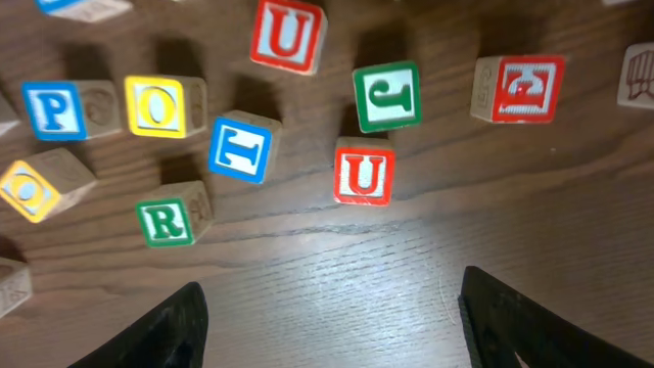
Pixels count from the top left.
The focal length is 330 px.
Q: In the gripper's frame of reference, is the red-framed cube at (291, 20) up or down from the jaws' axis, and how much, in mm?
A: up: 76 mm
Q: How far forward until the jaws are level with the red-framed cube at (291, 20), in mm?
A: 97 mm
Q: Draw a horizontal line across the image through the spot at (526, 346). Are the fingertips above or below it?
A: above
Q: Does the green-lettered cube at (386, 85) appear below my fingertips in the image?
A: no
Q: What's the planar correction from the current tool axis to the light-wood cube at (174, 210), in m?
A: left: 0.085 m and down: 0.020 m
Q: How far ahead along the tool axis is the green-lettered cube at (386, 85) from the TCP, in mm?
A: 91 mm
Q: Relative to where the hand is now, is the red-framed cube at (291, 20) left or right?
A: left
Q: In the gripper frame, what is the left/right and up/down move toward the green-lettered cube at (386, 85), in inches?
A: right: 1.2 in and up: 1.9 in
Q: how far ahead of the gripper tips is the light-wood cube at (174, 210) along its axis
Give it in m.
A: 0.091 m
